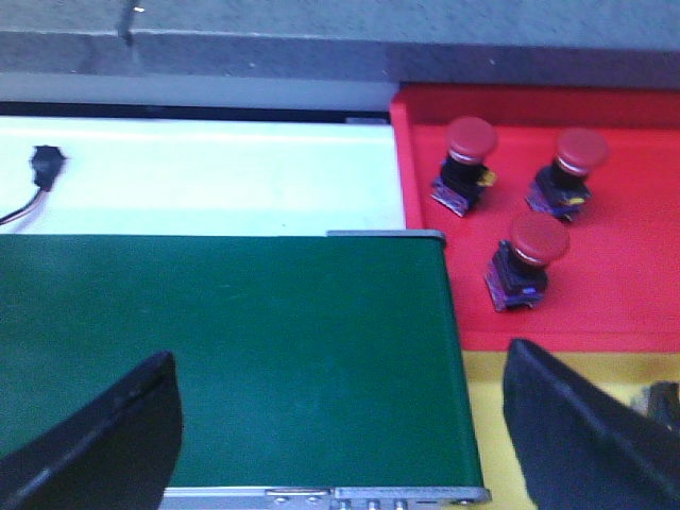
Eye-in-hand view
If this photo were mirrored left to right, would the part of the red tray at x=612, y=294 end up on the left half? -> Yes.
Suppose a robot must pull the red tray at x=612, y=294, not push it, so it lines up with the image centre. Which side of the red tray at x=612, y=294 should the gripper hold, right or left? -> Left.
